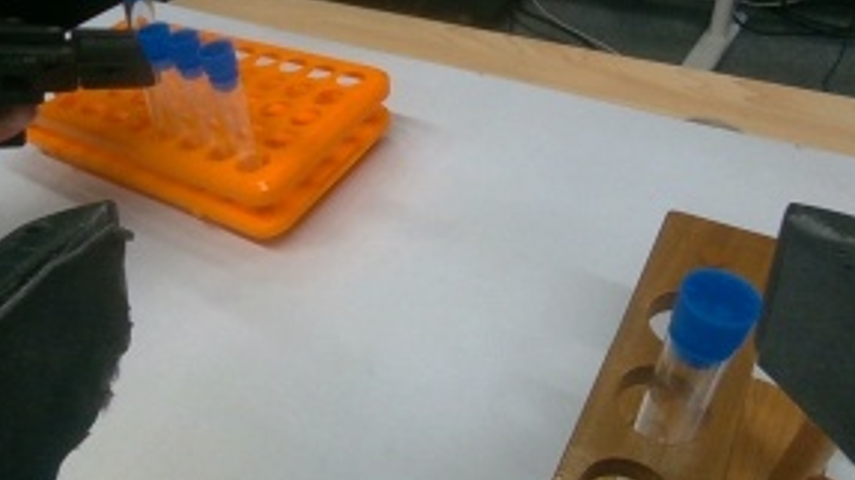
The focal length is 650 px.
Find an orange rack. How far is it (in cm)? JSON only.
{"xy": [317, 93], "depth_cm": 38.0}
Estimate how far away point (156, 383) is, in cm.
29.3
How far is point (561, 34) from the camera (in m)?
1.792
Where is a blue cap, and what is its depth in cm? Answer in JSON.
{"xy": [719, 299], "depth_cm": 14.0}
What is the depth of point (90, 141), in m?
0.389
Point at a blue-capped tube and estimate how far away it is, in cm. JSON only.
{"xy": [233, 123], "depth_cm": 31.2}
